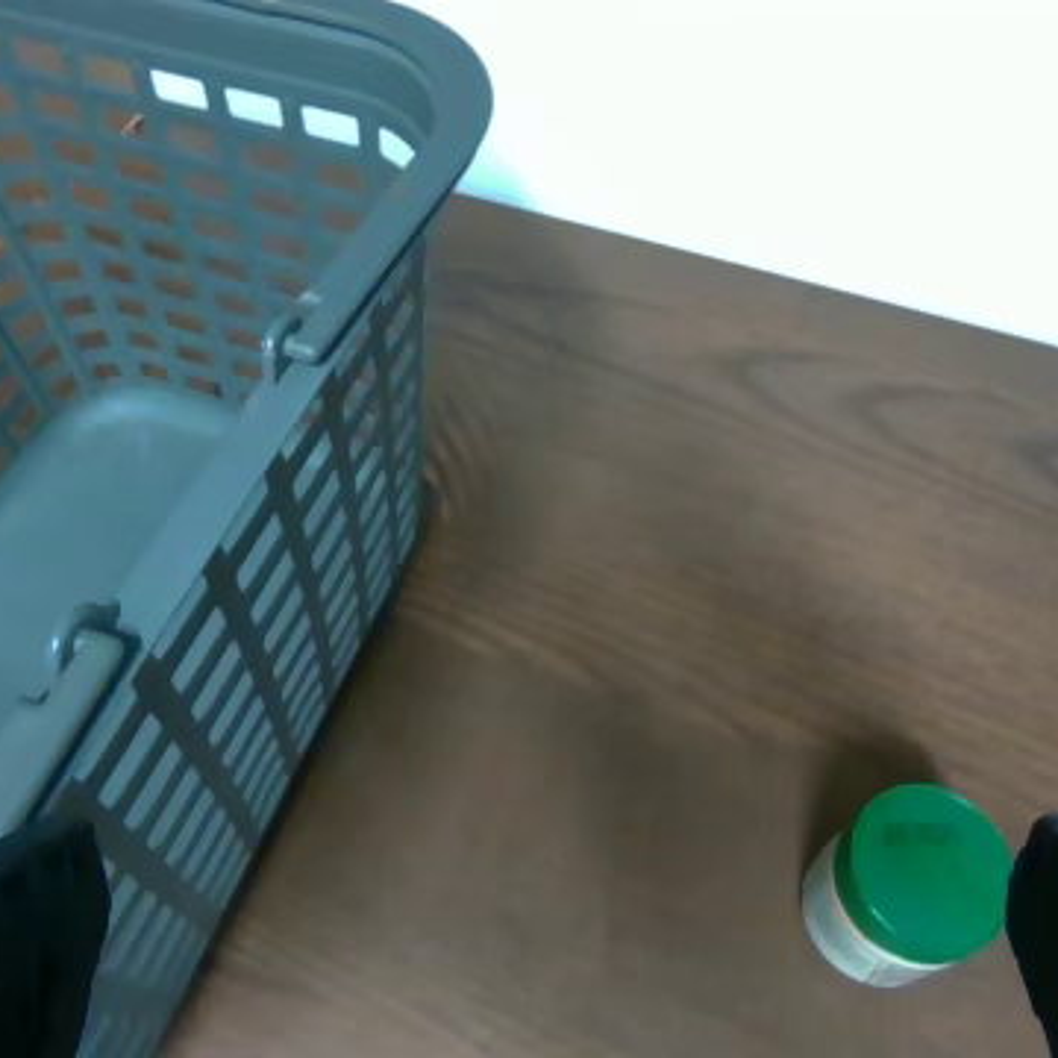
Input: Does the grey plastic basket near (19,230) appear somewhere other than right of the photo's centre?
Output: yes
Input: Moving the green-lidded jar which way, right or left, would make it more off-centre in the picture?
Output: right
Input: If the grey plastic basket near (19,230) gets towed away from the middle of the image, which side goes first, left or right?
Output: left
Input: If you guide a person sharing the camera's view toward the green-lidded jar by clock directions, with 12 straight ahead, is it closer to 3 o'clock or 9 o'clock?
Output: 3 o'clock
